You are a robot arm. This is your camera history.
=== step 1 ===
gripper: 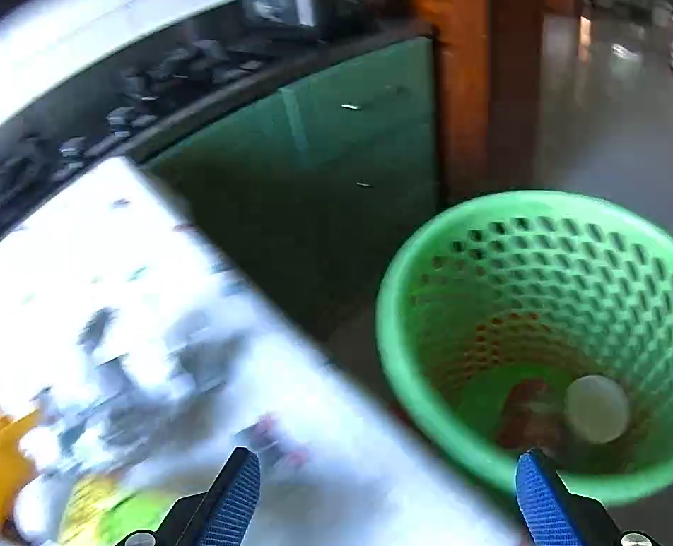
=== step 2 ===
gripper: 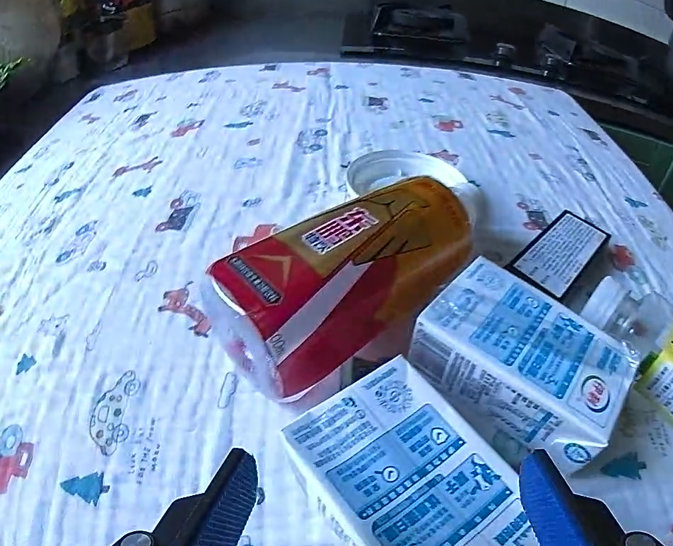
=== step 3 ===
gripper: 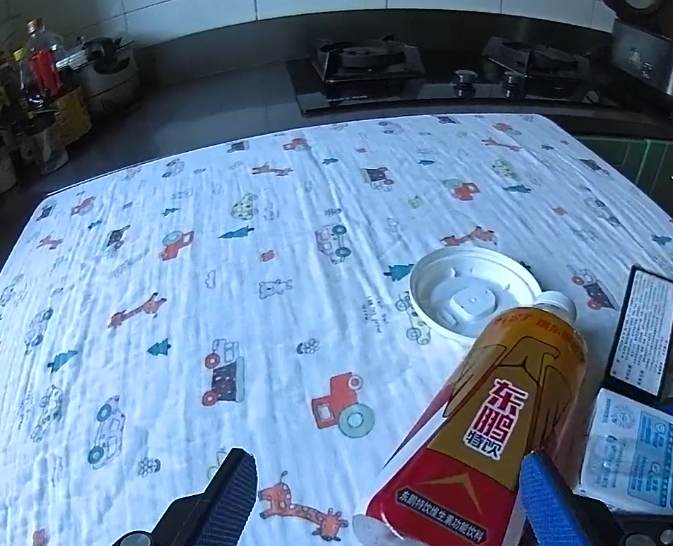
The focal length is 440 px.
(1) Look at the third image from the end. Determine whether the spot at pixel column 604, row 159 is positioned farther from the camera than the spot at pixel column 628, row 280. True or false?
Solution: true
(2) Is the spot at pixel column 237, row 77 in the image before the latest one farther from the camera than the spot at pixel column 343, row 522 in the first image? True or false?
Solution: true
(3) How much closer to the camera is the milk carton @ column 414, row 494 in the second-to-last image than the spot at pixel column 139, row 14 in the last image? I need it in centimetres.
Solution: 72.4 centimeters
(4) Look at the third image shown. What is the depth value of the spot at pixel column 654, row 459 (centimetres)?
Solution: roughly 15.7 centimeters
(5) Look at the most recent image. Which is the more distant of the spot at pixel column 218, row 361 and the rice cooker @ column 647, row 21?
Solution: the rice cooker @ column 647, row 21
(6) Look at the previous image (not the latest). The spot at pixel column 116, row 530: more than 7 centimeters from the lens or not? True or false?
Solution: true
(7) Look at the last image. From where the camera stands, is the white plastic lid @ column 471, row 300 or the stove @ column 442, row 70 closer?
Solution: the white plastic lid
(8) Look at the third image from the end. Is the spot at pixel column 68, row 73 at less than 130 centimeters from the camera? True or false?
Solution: true
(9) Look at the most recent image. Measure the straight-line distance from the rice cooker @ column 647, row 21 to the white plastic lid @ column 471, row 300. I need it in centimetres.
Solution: roughly 118.7 centimeters
